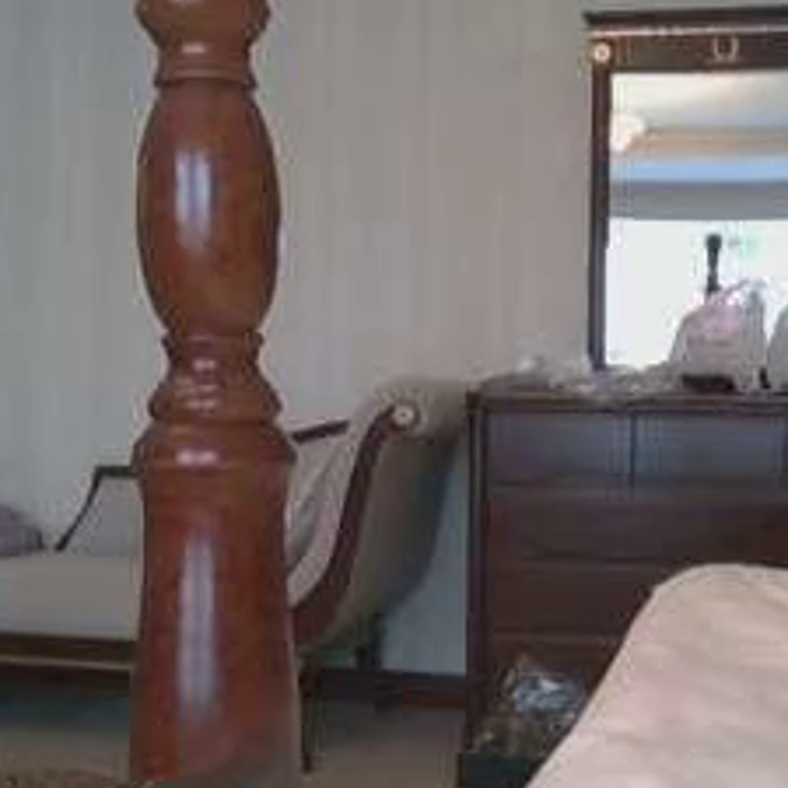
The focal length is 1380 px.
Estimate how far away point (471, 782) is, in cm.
305.2
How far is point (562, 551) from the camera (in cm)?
332.4
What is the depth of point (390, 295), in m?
3.866
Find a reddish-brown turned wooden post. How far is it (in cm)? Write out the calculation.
Pixel: (208, 232)
Edges: (137, 229), (277, 228)
Size in the image = √((277 - 137)² + (229 - 228)²) = 140 px
Real size ≈ 7.6 cm
Distance = focal length · real size / size in the image = 1380 · 7.6 / 140 = 74.9 cm
